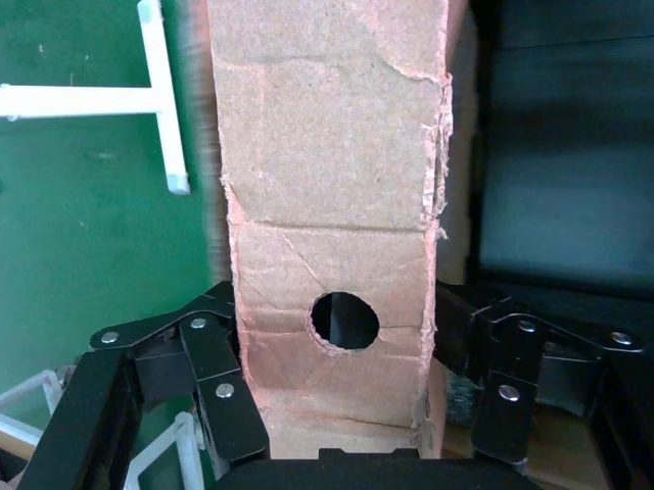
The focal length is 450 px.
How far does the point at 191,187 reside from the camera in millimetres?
1044

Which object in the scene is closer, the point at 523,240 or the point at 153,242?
the point at 523,240

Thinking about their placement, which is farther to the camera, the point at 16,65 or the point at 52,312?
the point at 52,312

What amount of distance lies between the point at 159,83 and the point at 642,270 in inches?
37.67

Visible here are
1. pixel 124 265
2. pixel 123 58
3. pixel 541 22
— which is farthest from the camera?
pixel 124 265

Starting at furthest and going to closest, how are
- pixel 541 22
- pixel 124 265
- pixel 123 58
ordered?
1. pixel 124 265
2. pixel 123 58
3. pixel 541 22

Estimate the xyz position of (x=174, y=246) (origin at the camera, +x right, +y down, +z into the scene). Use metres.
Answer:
(-0.400, 0.004, 1.147)

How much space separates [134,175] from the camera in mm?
1104

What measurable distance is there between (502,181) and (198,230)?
0.875 metres

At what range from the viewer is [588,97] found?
0.973 ft

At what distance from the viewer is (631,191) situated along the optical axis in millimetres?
309

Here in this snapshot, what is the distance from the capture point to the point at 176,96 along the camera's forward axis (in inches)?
38.13

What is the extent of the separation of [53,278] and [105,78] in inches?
30.23

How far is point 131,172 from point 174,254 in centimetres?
23.6

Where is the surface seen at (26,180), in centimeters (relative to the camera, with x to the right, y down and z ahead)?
(-91.2, -19.7, 130.1)

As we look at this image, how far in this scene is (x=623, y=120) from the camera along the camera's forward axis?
295mm

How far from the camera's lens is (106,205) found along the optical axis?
46.92 inches

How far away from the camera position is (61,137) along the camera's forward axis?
116.3 cm

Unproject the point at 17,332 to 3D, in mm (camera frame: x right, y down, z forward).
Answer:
(-1235, 349, 1707)

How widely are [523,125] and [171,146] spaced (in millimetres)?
885

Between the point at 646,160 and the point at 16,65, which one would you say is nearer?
the point at 646,160

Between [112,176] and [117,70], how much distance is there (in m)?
0.269

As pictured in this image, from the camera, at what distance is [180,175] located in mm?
1047
